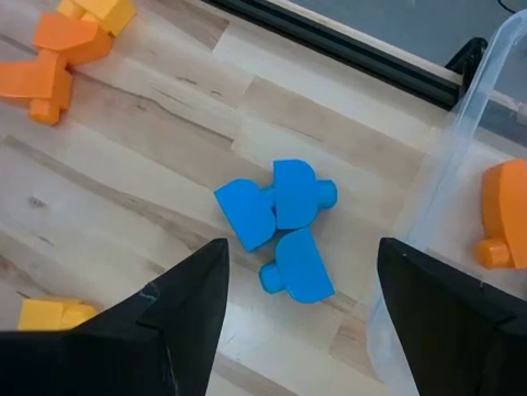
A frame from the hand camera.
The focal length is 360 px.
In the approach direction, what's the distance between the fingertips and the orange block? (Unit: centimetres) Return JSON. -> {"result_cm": 19.6}
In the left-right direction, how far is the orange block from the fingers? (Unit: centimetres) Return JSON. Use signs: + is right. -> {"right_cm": 20.3}
